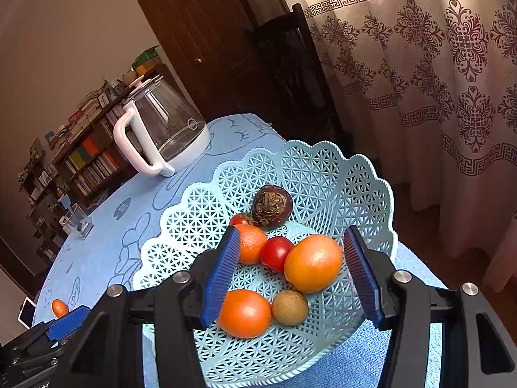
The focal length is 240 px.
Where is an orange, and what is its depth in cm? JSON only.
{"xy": [312, 264], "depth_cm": 14.3}
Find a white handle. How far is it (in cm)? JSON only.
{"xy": [128, 149], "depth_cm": 35.0}
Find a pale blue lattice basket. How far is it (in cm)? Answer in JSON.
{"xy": [336, 192], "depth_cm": 20.2}
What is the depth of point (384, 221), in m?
0.137
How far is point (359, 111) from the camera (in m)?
1.052
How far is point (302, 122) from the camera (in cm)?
136.5
